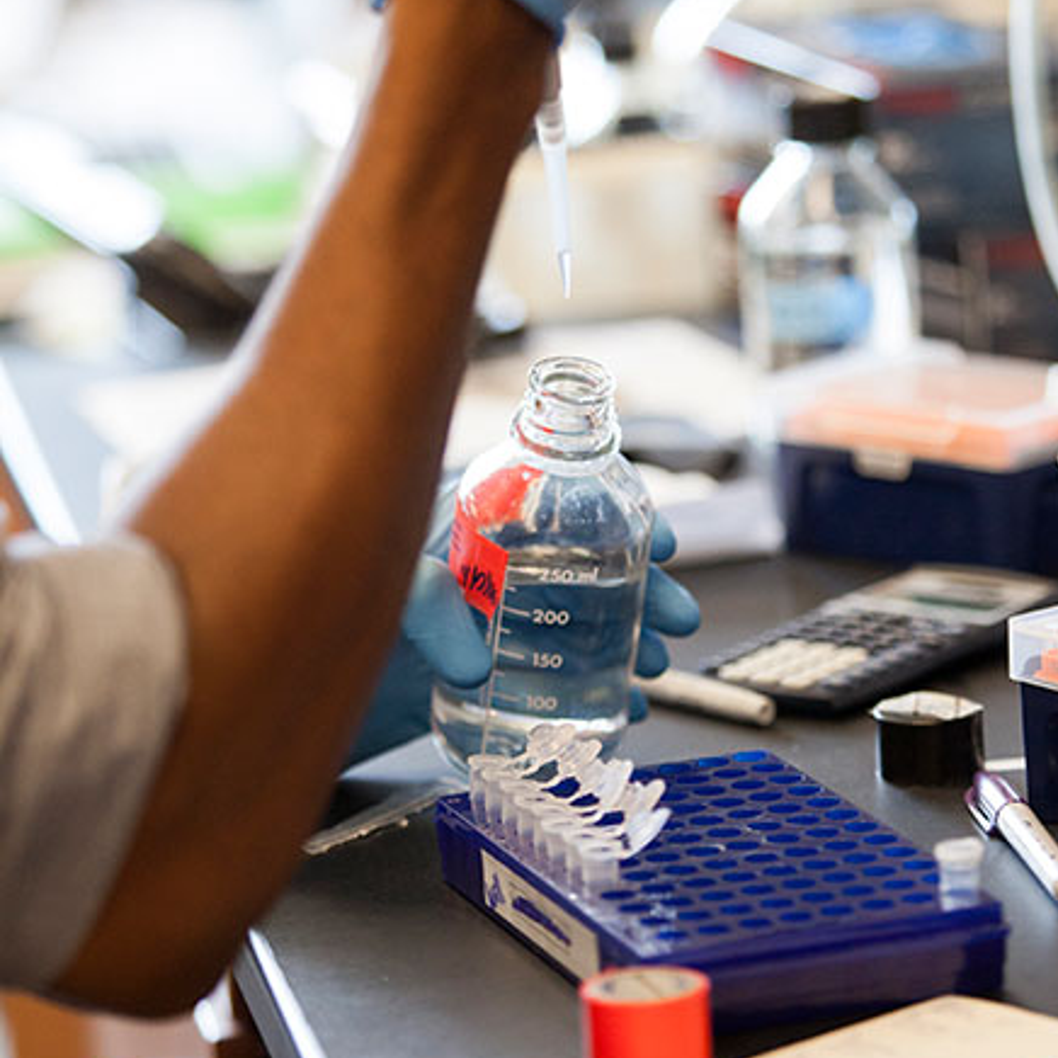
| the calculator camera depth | 132.4 centimeters |
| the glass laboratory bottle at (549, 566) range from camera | 118.7 centimeters |
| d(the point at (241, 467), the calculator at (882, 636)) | 40.5 centimeters |
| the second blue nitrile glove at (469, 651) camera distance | 117.3 centimeters |
